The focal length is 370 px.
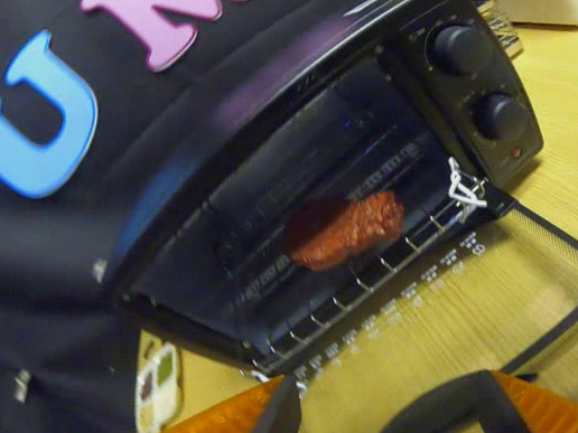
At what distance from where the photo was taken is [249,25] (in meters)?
0.621

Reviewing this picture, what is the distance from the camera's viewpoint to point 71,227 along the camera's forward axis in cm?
69.7

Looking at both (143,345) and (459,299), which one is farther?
(143,345)

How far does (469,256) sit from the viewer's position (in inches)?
10.16

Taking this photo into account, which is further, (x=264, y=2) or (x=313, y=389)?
(x=264, y=2)

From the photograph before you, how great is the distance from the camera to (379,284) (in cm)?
25.6

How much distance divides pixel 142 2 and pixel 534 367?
2.736 ft

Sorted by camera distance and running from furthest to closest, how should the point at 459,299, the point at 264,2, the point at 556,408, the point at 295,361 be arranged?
the point at 264,2 → the point at 295,361 → the point at 459,299 → the point at 556,408

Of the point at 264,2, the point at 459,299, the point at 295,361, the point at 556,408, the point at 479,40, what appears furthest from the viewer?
the point at 264,2

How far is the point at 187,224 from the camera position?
222mm

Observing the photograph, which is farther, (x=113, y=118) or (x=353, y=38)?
(x=113, y=118)

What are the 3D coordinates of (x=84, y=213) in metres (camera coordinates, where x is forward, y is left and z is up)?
(0.698, 0.444, 0.014)

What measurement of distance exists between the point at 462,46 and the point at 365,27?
0.056m

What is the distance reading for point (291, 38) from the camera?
2.120 ft

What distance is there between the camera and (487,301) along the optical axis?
8.72 inches

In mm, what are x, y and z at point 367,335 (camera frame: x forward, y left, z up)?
(287, -63, -114)

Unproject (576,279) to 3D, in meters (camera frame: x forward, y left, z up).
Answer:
(0.176, -0.178, -0.045)

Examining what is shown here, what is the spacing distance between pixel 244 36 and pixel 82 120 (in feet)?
1.204

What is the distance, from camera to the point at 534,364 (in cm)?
16.5

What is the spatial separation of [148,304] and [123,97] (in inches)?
22.08

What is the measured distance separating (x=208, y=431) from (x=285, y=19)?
29.15 inches

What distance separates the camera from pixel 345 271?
279 millimetres

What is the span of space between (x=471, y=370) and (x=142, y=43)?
0.761 m
